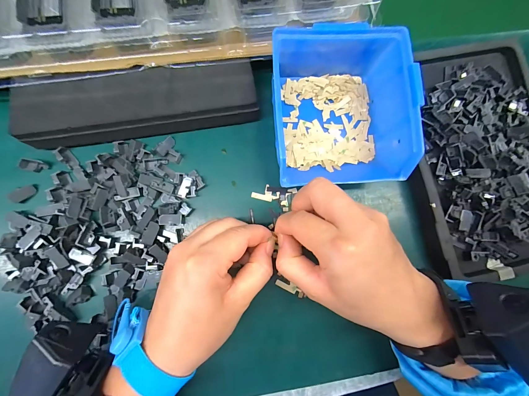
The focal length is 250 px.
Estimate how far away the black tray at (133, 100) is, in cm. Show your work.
Opposite edges: (9, 122), (256, 87)
Actual size ≈ 23.9 cm
Size in pixels = √((256 − 9)² + (122 − 87)²) = 249 px
Depth = focal length × actual size ÷ size in pixels = 250 × 23.9 ÷ 249 = 24.0 cm
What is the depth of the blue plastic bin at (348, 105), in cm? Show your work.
Opposite edges: (347, 22), (347, 183)
Actual size ≈ 15.4 cm
Size in pixels = 183 − 22 = 161 px
Depth = focal length × actual size ÷ size in pixels = 250 × 15.4 ÷ 161 = 23.9 cm
